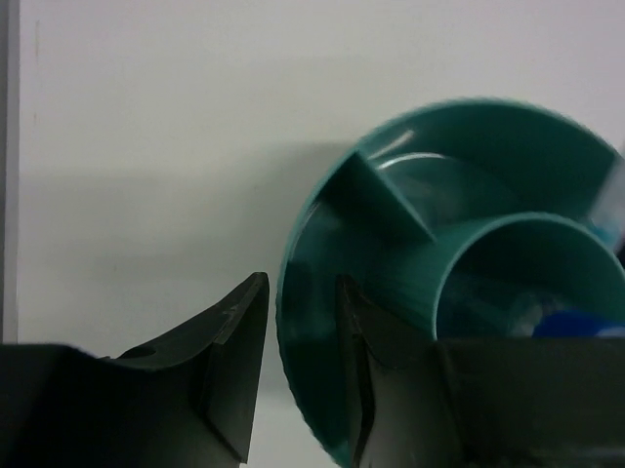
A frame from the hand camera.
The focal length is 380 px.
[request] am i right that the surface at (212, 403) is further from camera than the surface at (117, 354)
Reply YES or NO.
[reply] NO
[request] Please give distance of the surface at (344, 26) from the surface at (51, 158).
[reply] 0.186 m
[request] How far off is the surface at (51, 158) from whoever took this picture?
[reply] 0.214 m
